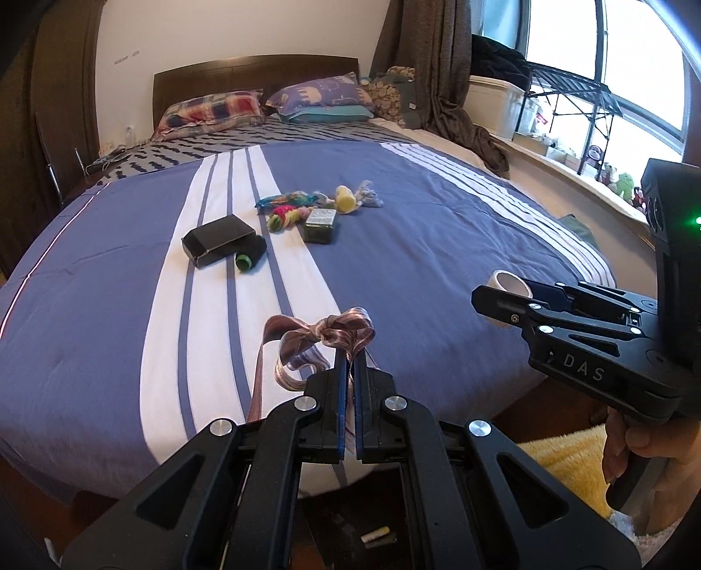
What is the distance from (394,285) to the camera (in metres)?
0.295

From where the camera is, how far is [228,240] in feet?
1.029

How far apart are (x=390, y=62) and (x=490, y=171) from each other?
4.261 ft

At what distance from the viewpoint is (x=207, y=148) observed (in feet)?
2.937

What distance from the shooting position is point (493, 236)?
43.7cm

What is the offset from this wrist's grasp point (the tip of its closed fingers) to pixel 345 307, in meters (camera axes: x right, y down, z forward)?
(-0.006, -0.012, 0.132)

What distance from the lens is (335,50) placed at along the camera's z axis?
56.41 inches

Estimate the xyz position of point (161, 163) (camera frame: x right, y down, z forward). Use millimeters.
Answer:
(-729, -462, 775)

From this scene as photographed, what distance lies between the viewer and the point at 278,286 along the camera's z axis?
28.1 cm

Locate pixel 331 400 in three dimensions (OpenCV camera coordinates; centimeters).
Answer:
(-0.7, 3.8, 8.2)

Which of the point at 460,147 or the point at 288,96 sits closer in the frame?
the point at 460,147

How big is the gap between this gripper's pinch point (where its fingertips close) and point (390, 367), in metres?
0.105

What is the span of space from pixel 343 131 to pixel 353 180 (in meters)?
0.805

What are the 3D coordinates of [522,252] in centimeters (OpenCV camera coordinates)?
(30.0, -5.4, 40.3)

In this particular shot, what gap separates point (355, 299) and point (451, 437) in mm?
208

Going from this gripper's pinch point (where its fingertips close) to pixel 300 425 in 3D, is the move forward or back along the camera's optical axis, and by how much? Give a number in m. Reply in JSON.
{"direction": "back", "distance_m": 0.061}

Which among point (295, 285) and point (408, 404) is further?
point (295, 285)

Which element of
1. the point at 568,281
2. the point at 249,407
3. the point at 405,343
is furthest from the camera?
the point at 568,281

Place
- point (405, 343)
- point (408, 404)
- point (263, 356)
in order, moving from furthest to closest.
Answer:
1. point (405, 343)
2. point (263, 356)
3. point (408, 404)

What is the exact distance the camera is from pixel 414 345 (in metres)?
0.240

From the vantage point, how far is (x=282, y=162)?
0.654 metres

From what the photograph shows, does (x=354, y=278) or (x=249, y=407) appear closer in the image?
(x=249, y=407)

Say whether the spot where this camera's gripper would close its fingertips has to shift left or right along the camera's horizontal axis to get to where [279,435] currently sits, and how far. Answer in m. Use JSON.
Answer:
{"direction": "left", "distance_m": 0.019}

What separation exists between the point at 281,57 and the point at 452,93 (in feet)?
3.822

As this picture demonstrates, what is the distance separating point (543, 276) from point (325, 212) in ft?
1.152

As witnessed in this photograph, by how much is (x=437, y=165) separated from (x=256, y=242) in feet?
2.336

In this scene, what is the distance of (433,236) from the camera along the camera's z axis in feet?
1.275
